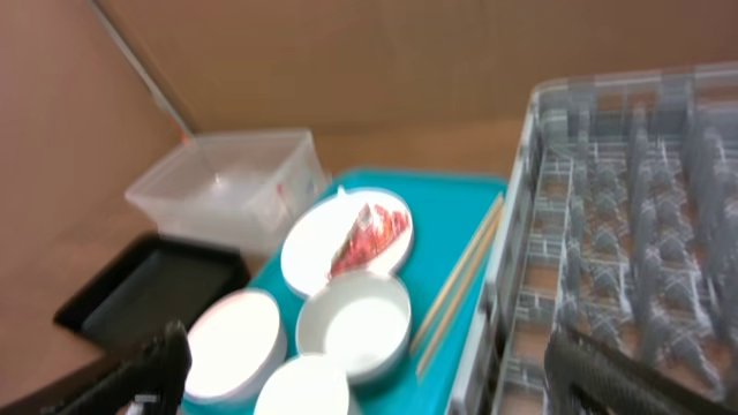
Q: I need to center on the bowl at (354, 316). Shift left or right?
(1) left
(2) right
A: (1)
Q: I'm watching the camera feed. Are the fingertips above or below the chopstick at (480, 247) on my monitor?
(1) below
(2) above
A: (1)
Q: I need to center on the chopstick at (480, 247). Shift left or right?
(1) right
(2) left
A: (1)
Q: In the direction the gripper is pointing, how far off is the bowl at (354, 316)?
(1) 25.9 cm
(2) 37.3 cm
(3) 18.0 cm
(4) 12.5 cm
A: (1)
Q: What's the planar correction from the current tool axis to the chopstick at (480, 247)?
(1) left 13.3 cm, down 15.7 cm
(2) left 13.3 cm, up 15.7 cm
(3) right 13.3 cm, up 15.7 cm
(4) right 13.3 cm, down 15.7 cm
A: (4)
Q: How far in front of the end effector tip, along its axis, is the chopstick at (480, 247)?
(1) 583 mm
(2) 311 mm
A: (2)
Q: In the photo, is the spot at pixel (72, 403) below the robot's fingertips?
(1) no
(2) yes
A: (2)
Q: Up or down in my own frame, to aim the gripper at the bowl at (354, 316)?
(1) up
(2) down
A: (2)
